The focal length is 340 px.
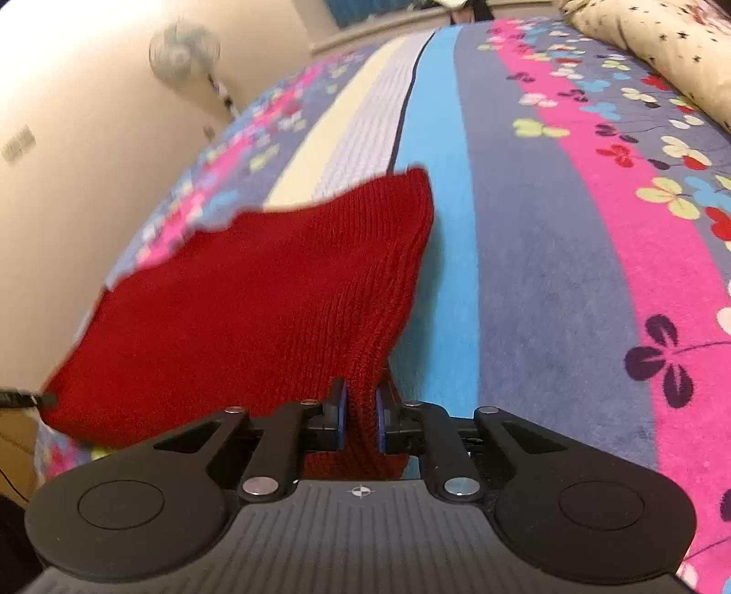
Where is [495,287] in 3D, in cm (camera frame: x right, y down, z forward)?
(10.1, -1.4, 24.8)

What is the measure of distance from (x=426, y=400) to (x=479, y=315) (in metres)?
0.074

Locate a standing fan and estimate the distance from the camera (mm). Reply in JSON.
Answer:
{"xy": [188, 55], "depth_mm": 1349}

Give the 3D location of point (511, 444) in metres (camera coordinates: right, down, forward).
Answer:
(0.035, 0.032, 0.069)

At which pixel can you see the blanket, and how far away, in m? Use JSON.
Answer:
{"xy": [548, 256], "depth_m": 0.246}

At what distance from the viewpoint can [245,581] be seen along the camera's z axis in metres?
0.033

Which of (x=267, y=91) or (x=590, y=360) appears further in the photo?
(x=267, y=91)

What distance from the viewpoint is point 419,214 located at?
25.5 centimetres

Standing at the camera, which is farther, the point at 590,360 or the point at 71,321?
the point at 71,321

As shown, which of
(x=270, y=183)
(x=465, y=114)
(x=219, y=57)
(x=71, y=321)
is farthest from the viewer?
(x=219, y=57)

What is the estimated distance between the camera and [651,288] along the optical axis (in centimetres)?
19.2

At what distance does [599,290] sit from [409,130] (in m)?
0.385

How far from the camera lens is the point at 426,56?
0.773 metres

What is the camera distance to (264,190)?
52.6 centimetres

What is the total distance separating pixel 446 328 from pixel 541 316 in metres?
0.071

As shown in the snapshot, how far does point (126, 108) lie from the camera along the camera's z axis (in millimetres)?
1295

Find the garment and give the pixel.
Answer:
[238,311]

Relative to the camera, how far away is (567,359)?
193 mm

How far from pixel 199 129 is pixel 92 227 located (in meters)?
1.005

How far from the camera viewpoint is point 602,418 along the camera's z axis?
0.162 meters
